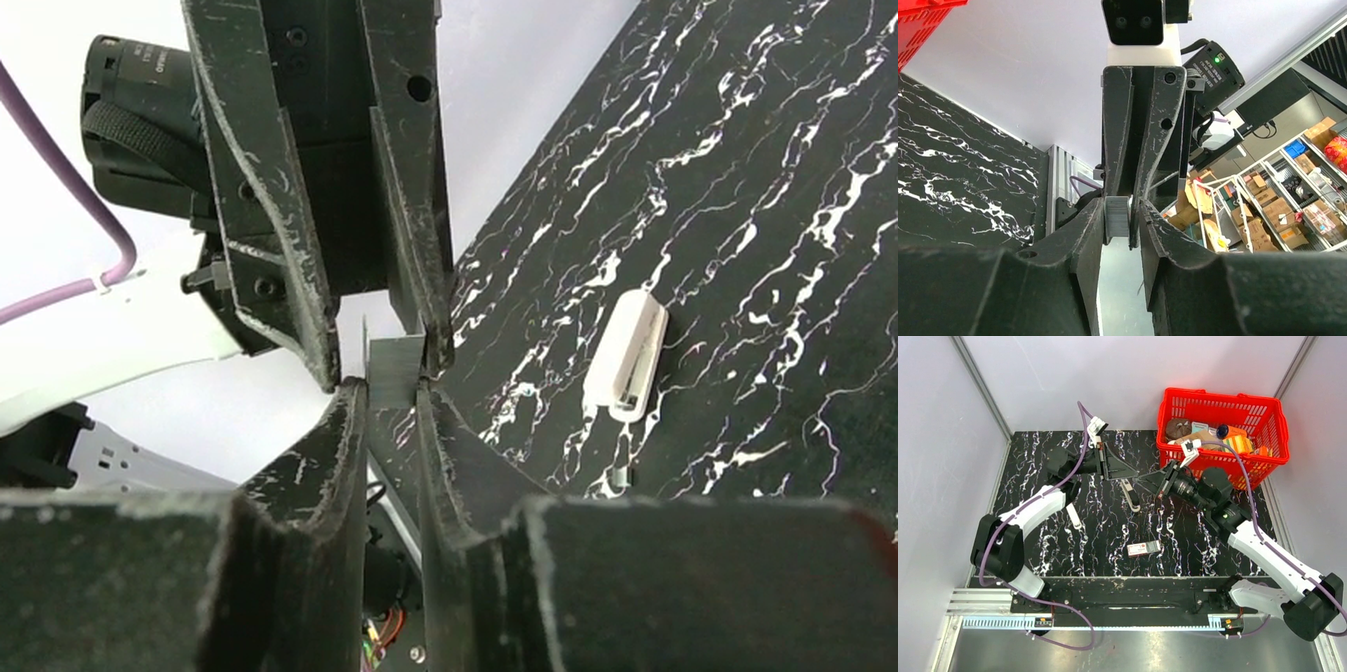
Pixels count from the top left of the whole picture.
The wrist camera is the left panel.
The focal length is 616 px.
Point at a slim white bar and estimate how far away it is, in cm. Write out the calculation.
Location: (628, 359)
Opposite edges: (598, 346), (657, 362)
Size in the image = sqrt((657 - 598)**2 + (362 - 346)**2) = 61 px
Real size ~ 5.2 cm
Depth = focal length * real size / size in the image = 616 * 5.2 / 61 = 52.5 cm
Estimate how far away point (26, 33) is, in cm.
60.2
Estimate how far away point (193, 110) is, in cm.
24.8
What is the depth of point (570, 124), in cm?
75.8
